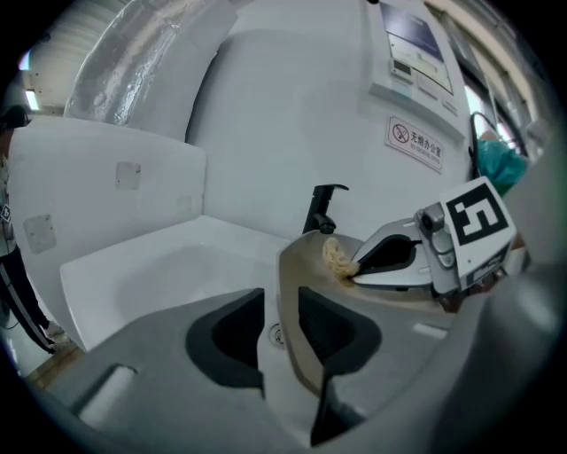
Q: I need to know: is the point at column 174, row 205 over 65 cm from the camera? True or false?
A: False.
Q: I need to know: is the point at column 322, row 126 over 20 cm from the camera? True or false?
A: True.
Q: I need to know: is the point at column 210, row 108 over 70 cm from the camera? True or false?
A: False.
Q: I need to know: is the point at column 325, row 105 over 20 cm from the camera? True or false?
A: True.
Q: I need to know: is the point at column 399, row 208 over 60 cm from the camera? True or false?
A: False.
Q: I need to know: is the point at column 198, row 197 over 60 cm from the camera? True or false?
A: False.
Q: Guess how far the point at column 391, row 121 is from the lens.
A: 29.0 cm.
